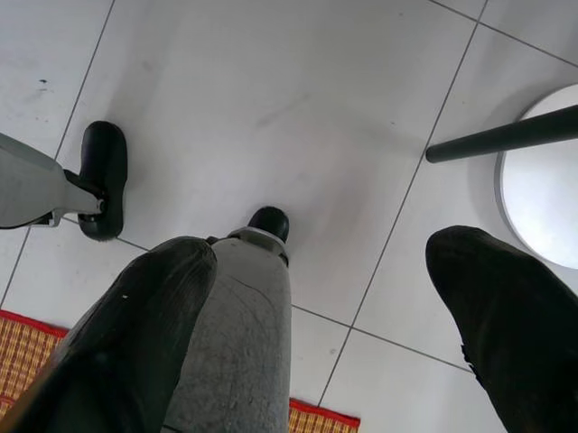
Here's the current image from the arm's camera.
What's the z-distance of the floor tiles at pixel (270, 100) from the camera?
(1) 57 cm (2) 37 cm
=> 1
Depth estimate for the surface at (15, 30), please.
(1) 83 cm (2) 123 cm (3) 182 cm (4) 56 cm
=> 4
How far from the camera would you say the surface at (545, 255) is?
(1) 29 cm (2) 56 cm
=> 2
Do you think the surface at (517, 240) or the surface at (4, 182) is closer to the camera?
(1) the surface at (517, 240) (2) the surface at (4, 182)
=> 2
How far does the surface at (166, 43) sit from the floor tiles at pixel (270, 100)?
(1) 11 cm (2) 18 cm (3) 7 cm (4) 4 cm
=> 2
